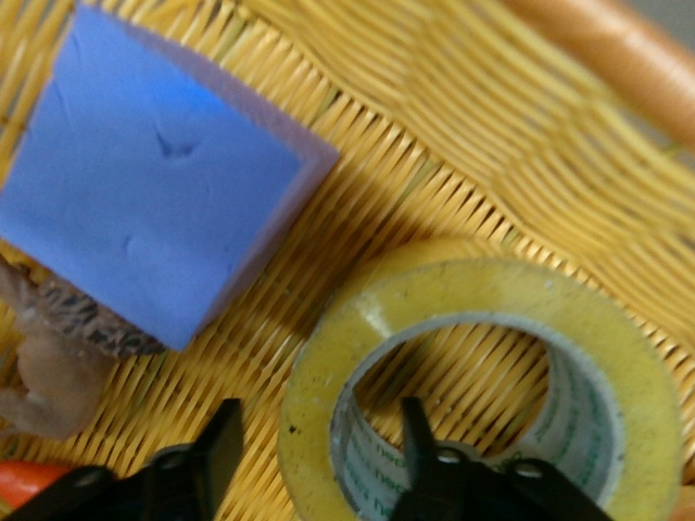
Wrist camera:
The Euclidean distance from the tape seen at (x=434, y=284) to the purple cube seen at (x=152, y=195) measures 3 inches.
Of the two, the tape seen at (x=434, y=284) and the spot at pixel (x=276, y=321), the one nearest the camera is the tape seen at (x=434, y=284).
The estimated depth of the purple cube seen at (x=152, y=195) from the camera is 4 inches.
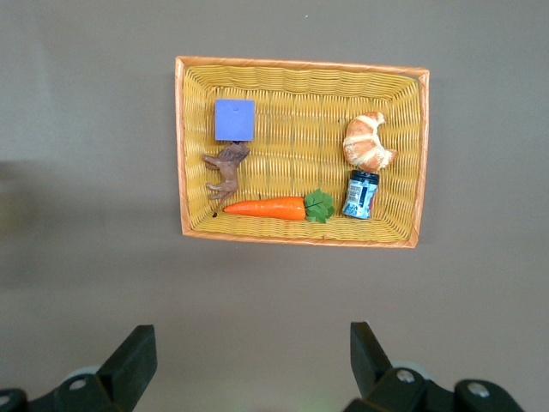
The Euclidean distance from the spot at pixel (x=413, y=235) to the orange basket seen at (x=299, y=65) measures 13 inches.
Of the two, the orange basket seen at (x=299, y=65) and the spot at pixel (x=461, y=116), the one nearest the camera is the orange basket seen at (x=299, y=65).
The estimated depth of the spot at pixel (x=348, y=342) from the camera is 24 inches.
